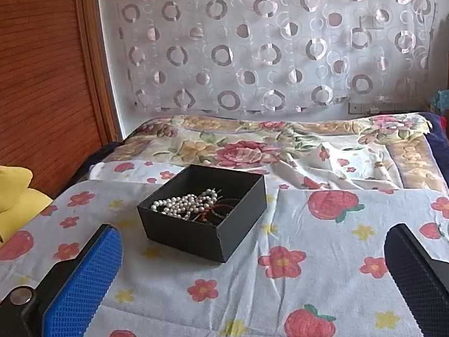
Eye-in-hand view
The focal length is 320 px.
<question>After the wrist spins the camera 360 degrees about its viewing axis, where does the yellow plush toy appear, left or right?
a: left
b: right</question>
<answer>a</answer>
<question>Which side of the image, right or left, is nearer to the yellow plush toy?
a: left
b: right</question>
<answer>a</answer>
